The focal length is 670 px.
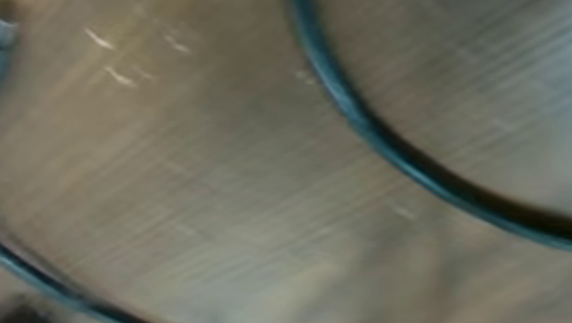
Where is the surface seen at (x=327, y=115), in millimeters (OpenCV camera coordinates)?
(10, -10, 147)

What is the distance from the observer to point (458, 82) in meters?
0.13

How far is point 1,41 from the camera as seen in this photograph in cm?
16.3

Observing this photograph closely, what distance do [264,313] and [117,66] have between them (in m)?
0.09

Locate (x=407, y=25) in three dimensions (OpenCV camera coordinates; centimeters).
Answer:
(2.4, -2.6, 12.5)

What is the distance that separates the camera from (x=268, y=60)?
0.14 meters

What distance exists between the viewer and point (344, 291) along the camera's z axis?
0.618 ft

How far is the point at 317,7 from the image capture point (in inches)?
5.07

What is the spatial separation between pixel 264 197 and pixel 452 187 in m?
0.05

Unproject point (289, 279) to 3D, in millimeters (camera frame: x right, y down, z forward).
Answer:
(2, 33, 192)

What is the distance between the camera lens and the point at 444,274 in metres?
0.17

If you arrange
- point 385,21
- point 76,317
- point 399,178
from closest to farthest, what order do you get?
point 385,21 < point 399,178 < point 76,317

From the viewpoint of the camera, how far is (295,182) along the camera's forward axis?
165mm

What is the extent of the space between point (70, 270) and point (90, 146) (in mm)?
63

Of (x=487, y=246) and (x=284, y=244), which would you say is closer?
(x=487, y=246)

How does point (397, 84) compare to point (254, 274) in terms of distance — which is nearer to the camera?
point (397, 84)

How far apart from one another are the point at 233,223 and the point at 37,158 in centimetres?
5.7

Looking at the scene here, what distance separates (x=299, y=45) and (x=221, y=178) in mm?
49

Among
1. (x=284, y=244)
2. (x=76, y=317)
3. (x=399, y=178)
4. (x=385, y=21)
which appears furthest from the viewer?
(x=76, y=317)

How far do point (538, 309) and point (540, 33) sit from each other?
8.2cm

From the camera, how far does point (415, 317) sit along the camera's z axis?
7.36 inches

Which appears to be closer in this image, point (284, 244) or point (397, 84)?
point (397, 84)

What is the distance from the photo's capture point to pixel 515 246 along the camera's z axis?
15.7 cm
